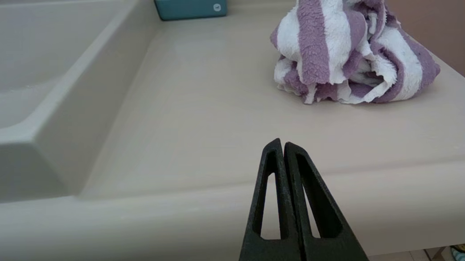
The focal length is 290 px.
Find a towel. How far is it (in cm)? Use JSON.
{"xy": [348, 54], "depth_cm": 24.1}
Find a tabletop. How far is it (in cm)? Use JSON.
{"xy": [201, 111], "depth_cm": 27.1}
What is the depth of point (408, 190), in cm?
19.5
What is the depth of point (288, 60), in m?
0.260
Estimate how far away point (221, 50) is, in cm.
36.0
